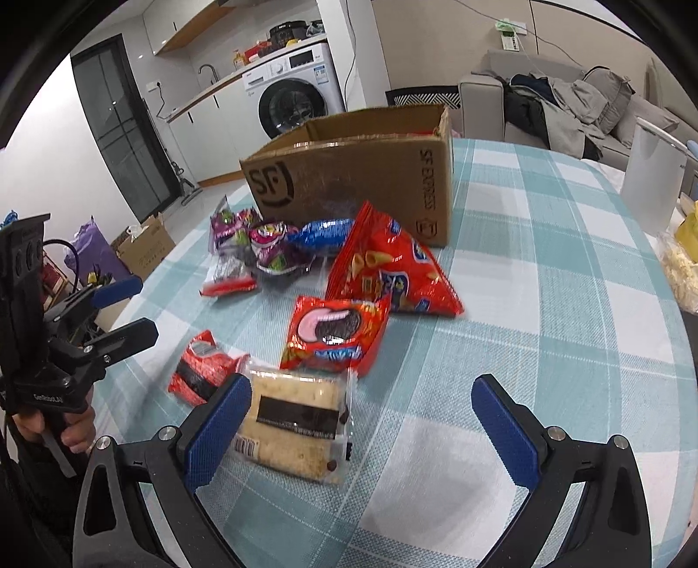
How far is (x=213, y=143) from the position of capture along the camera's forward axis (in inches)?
80.26

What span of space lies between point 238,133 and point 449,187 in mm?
2501

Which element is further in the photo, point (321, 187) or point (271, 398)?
point (321, 187)

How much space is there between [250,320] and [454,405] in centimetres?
21.1

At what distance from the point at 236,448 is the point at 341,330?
0.391ft

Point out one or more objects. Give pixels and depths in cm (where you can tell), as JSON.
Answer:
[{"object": "blue pack", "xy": [325, 232], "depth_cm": 24.2}, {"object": "white cylinder", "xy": [652, 184]}, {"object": "red cookie pack", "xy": [336, 334], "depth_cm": 18.8}, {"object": "small red pack", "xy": [201, 372], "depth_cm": 18.8}, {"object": "open cardboard SF box", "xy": [362, 175], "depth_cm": 23.3}, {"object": "clear cracker pack", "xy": [297, 428]}]

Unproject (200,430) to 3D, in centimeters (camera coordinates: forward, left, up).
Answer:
(6.6, 5.1, -4.0)

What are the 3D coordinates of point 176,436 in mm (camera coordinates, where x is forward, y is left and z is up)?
(60, 57, -41)

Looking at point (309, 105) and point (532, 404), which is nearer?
point (532, 404)

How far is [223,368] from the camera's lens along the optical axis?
191mm

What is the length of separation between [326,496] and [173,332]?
270 mm

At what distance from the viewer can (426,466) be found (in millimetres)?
146

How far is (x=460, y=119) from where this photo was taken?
66.97 inches

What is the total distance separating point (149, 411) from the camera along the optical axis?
20.9 centimetres

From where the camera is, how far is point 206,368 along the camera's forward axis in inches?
7.45

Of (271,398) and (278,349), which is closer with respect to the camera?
(271,398)

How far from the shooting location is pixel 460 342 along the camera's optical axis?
20.0 centimetres

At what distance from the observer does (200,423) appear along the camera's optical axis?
69 mm
